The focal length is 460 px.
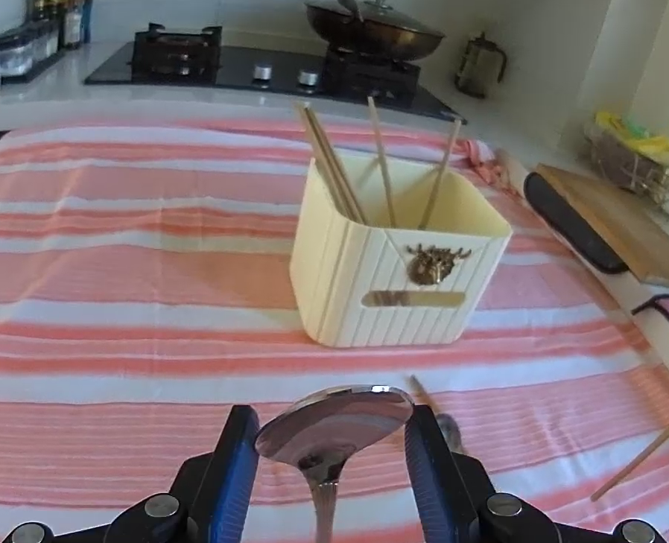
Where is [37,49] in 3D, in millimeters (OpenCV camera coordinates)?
(-605, -469, 722)

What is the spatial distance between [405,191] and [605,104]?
31.80 inches

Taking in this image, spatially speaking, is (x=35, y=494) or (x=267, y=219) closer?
(x=35, y=494)

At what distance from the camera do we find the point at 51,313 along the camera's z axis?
34.2 cm

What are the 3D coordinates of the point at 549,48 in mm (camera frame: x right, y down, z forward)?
(536, -568, 967)

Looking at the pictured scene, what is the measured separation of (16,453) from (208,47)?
2.811 feet

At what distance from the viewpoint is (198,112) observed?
67.7cm

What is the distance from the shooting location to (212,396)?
0.32 meters

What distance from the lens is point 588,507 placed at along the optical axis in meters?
0.30

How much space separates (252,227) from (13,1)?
0.85 m

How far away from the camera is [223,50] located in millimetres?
1016

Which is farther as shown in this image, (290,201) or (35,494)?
(290,201)

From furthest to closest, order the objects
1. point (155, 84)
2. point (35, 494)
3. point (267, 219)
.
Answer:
point (155, 84)
point (267, 219)
point (35, 494)

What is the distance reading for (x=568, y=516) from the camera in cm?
29.3

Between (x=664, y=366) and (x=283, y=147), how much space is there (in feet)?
2.04

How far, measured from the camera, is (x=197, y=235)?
0.48 m

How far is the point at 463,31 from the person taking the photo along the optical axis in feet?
4.02

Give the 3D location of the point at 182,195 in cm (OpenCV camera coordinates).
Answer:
(-18.4, -9.4, 53.4)

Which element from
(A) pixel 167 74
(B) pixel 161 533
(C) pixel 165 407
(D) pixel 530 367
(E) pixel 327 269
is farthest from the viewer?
(A) pixel 167 74

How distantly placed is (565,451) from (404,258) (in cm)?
22.4

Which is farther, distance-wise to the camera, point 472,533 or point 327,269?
point 327,269

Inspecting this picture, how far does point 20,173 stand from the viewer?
0.51 m

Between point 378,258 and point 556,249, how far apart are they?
42.7 centimetres
